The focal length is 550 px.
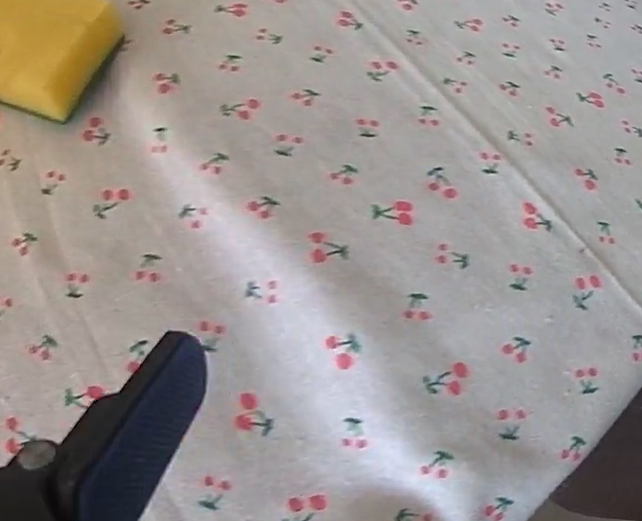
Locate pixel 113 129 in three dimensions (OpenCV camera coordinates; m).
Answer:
(-0.103, -0.059, 0.246)

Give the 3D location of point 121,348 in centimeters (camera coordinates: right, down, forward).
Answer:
(-8.0, 3.6, 20.6)

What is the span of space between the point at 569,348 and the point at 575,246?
5.1 cm

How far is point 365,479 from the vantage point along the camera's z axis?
191mm

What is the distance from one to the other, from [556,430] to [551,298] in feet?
0.19

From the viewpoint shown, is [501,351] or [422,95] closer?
[501,351]

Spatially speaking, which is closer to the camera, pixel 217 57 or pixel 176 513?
pixel 176 513

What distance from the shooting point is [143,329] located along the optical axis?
0.21 meters

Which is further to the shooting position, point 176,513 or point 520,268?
point 520,268

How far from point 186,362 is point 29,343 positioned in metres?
0.14

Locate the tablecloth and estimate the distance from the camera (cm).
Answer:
(369, 124), 25.4 cm

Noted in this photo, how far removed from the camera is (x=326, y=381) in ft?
0.67

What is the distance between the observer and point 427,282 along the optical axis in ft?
0.72

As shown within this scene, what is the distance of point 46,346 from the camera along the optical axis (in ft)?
0.66

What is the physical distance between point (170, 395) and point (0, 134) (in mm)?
211

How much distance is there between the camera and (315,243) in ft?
0.72

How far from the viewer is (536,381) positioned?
0.20m

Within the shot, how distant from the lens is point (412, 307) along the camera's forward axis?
21.2 cm
